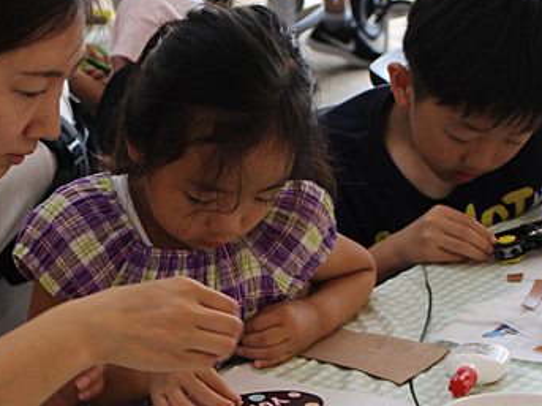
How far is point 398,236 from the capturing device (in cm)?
163

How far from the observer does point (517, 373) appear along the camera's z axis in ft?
3.93

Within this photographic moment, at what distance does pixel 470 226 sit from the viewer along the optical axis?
1.56 metres

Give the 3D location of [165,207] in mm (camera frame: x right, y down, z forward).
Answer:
(-129, 6, 1326)

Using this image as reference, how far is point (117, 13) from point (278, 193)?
4.15 ft

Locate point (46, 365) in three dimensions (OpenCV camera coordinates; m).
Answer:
(-0.18, 0.13, 0.87)

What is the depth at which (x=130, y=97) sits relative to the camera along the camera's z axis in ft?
4.41

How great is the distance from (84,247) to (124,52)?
1.17m

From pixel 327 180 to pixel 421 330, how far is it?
0.27m

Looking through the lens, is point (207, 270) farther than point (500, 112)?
No

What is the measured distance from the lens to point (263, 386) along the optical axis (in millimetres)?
1179

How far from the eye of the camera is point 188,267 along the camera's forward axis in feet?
4.41

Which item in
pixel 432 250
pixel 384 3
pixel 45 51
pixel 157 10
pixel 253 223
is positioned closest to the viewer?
pixel 45 51

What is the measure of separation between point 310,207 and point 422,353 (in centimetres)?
28

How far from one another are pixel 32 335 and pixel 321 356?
0.46 m

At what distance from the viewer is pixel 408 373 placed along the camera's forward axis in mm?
1194

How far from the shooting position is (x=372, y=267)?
146 centimetres

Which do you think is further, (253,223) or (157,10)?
(157,10)

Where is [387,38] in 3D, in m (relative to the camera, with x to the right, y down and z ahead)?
(0.56, -0.79, 5.37)

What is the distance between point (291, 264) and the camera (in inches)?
54.9

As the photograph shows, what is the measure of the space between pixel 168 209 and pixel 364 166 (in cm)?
57

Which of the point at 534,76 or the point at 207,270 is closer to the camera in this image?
the point at 207,270

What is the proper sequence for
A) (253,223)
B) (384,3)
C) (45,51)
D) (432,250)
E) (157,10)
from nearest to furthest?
(45,51) → (253,223) → (432,250) → (157,10) → (384,3)
